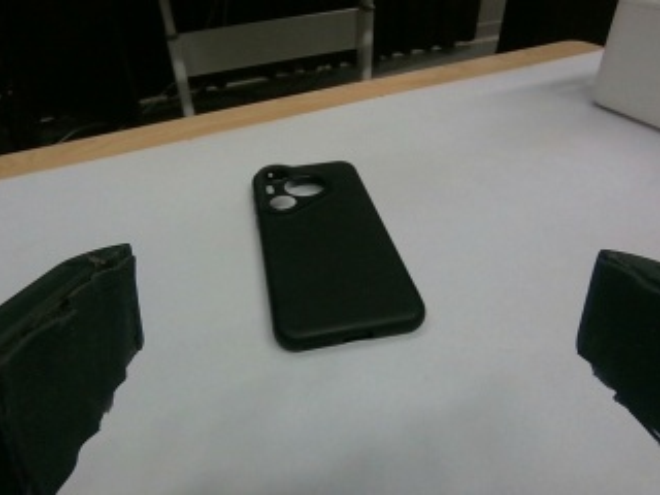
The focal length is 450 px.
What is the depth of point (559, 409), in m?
0.191
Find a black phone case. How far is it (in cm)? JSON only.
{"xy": [328, 256], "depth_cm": 25.6}
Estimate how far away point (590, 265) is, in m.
0.260
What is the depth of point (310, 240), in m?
0.268
